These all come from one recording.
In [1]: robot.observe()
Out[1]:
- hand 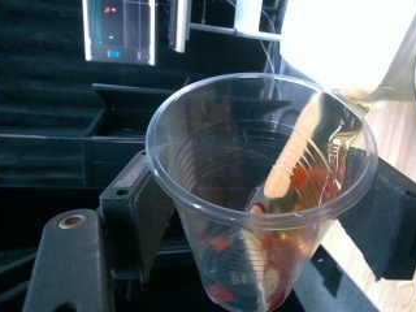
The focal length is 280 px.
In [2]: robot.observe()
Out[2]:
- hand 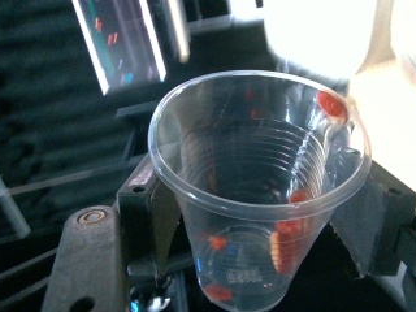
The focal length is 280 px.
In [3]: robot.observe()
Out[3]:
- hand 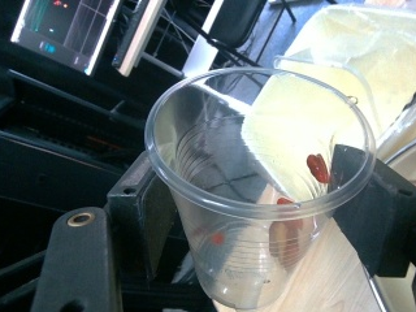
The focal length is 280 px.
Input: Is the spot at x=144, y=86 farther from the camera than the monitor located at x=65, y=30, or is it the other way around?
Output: The spot at x=144, y=86
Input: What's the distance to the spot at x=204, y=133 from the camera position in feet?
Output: 0.4 feet
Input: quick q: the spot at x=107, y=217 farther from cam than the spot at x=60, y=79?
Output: Nope
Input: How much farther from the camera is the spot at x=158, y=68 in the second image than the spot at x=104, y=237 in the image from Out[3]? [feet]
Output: 5.4 feet
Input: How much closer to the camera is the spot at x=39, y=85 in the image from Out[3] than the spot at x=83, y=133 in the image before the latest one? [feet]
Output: 2.6 feet
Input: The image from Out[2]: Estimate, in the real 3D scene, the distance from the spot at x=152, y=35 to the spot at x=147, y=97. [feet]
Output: 1.6 feet
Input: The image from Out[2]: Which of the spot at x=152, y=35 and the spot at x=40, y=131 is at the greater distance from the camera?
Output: The spot at x=40, y=131
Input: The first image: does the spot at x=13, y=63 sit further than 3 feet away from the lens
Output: Yep
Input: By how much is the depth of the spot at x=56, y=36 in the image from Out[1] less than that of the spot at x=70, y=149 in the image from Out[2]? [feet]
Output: 1.0 feet
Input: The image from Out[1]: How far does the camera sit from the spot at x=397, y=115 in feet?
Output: 1.0 feet
